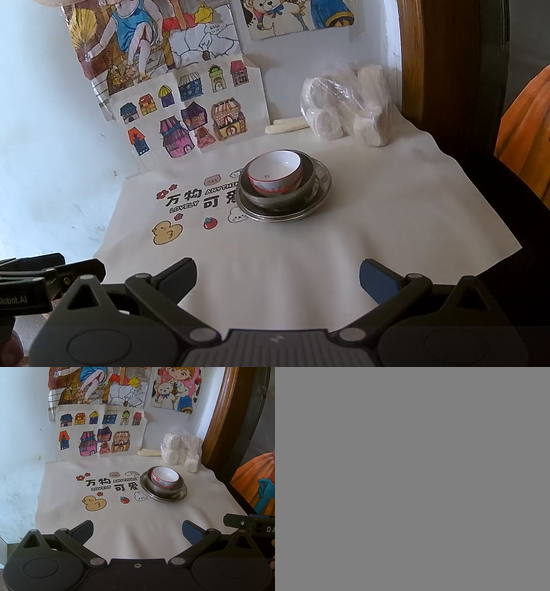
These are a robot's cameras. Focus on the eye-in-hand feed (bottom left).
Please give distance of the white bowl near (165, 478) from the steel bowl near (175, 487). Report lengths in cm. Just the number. 4.5
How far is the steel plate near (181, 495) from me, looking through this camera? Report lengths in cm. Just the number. 43.7
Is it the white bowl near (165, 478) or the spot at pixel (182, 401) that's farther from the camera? spot at pixel (182, 401)
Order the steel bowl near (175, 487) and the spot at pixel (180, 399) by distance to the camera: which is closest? steel bowl near (175, 487)
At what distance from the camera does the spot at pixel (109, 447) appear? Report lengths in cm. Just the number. 58.4
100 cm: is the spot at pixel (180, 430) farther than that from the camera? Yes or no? No.
